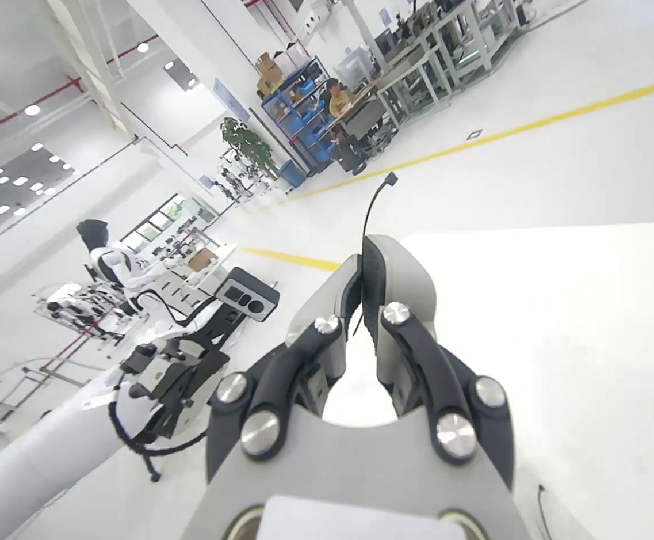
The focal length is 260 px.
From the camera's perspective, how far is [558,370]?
278mm

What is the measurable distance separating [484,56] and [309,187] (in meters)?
3.267

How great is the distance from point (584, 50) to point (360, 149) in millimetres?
2472

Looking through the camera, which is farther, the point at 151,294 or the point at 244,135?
the point at 244,135

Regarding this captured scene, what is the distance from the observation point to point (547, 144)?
1.407 metres

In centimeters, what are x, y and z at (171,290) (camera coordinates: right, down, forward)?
(-173.2, 21.2, 320.8)

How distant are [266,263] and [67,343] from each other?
3967 millimetres

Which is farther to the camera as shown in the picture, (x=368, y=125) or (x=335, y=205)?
(x=368, y=125)

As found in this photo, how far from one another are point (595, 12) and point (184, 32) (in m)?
5.247

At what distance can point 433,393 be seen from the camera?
0.208 ft

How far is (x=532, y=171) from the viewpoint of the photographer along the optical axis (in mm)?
1370

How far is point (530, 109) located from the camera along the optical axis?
1743mm

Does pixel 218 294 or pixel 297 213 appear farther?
pixel 297 213

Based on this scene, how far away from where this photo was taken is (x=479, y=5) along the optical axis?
2.727 metres

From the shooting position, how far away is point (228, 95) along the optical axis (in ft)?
15.062

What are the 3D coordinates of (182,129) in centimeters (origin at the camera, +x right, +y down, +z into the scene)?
(-348.4, -346.0, 657.1)

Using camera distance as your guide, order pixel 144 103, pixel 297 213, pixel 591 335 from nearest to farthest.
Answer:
1. pixel 591 335
2. pixel 297 213
3. pixel 144 103

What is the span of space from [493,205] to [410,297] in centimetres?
171.5

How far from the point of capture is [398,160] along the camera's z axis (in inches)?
114.13

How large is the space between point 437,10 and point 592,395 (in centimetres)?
424.8

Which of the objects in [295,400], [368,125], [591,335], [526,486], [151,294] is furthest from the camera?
[368,125]

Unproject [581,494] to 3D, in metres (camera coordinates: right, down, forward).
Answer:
(0.232, 0.204, 0.218)

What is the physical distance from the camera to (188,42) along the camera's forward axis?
407.5 centimetres
